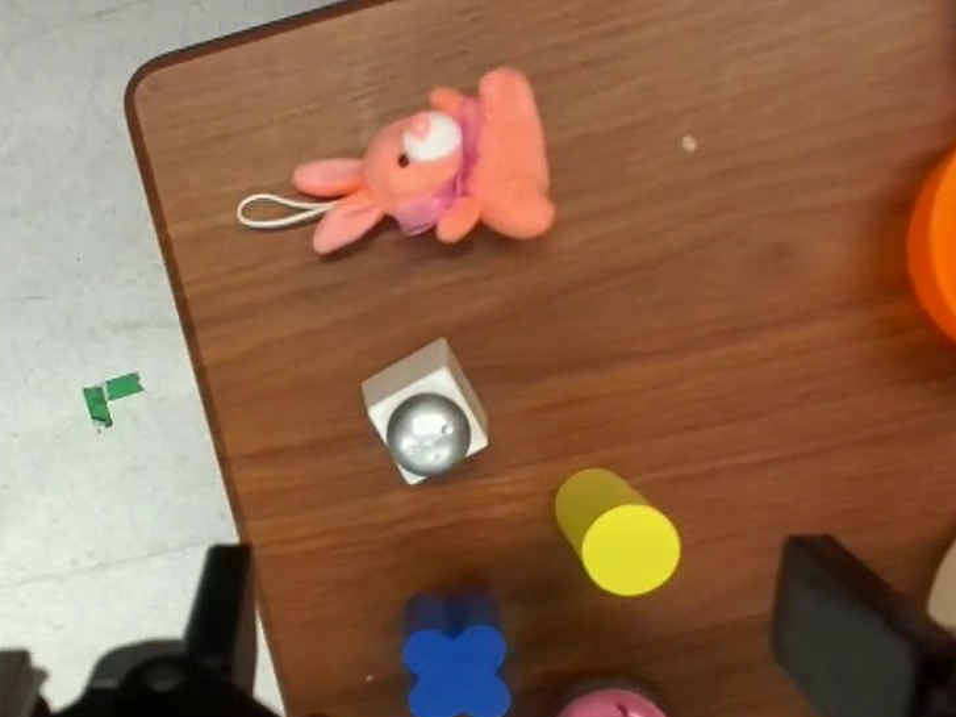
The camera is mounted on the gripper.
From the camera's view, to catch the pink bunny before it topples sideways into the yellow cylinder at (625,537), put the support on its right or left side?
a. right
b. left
a
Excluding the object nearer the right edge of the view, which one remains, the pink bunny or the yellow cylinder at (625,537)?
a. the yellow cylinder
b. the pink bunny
b
